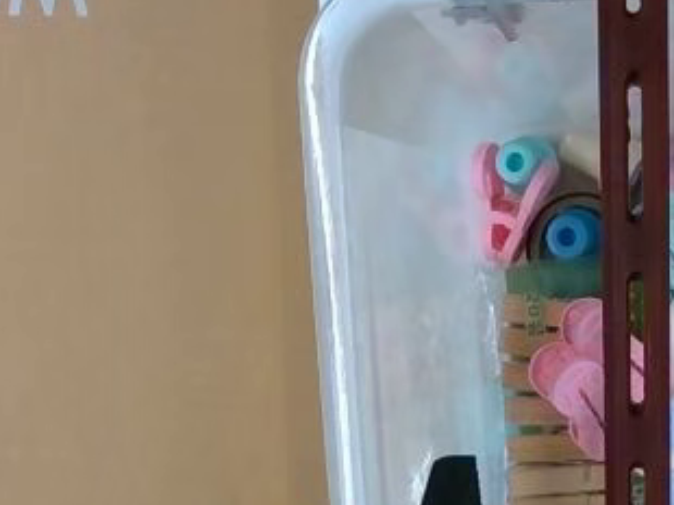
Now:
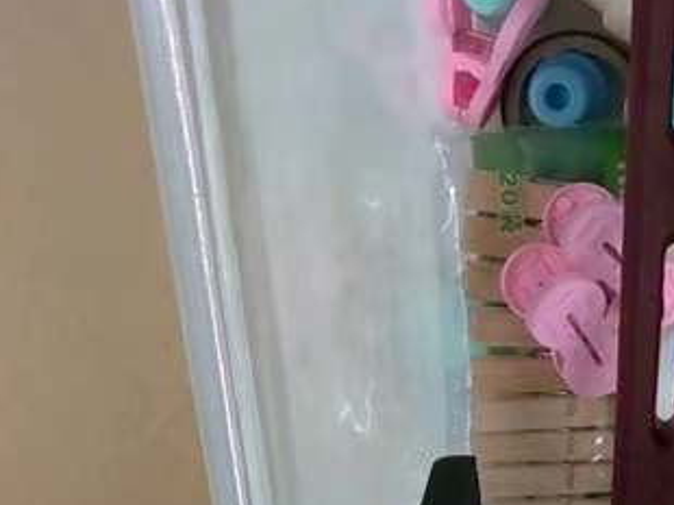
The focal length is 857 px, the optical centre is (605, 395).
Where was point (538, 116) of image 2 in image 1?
[553, 251]
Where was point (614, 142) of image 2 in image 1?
[610, 267]
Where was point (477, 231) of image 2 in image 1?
[510, 338]
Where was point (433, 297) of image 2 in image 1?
[476, 395]
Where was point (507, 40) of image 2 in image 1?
[530, 199]
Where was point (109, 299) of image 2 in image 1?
[217, 417]
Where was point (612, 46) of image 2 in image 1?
[606, 201]
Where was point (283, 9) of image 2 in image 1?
[369, 188]
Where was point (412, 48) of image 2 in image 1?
[461, 210]
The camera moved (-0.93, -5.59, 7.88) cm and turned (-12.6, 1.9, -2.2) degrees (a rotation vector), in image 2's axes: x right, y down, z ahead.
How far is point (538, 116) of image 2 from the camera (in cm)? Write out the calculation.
In image 1: (553, 251)
Lens distortion: small
Without the rotation = (553, 251) rotated by (12.6, -1.9, 2.2) degrees = (530, 43)
Shift in y = 43 - 116 = -73 px
Pixels from centre = 43 - 395 = -352 px
Depth = (focal length * move down - pixels from centre * move ahead) / shift = (857 * (-5.59) - (-352) * 7.88) / (-73) = (-4790.63 - (-2773.76)) / (-73) = -2016.87 / (-73) = 27.6 cm
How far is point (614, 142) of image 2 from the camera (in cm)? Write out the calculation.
In image 1: (610, 267)
Lens distortion: small
Without the rotation = (610, 267) rotated by (12.6, -1.9, 2.2) degrees = (590, 64)
Shift in y = 64 - 142 = -78 px
Pixels from centre = 64 - 395 = -331 px
Depth = (focal length * move down - pixels from centre * move ahead) / shift = (857 * (-5.59) - (-331) * 7.88) / (-78) = (-4790.63 - (-2608.28)) / (-78) = -2182.35 / (-78) = 28.0 cm
